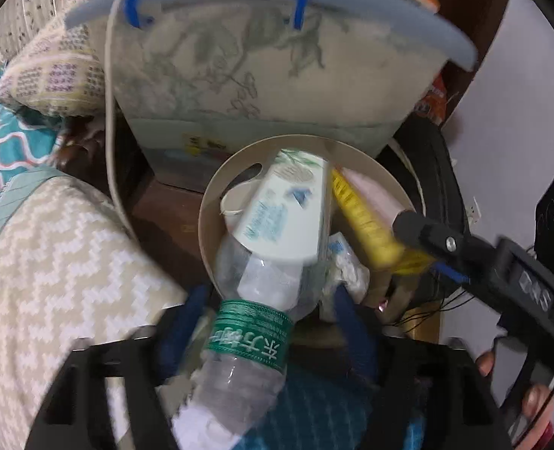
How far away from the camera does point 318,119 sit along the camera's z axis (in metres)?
0.23

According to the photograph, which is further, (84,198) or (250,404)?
(84,198)

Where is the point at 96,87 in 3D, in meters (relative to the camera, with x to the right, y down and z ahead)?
(-0.274, -0.215, 0.225)

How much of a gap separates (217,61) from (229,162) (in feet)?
0.36

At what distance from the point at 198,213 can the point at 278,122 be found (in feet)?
0.84

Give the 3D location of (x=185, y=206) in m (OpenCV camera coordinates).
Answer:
(-0.180, -0.037, 0.431)

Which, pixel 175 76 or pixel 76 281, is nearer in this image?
pixel 76 281

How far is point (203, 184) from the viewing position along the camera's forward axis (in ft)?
1.32

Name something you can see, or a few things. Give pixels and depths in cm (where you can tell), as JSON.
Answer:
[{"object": "bottle", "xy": [253, 309]}, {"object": "small beige waste bin", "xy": [216, 188], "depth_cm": 20.9}]

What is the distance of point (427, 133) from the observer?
633 mm

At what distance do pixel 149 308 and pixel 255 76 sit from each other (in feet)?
0.74

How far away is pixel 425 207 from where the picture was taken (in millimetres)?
473

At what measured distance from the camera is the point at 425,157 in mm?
561

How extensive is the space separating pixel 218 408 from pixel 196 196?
0.39m

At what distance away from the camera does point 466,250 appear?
3.58 inches

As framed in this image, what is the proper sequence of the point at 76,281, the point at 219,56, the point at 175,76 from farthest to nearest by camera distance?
the point at 175,76
the point at 219,56
the point at 76,281

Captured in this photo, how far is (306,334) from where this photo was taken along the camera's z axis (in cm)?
15.3

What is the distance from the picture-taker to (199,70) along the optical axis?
0.20 m
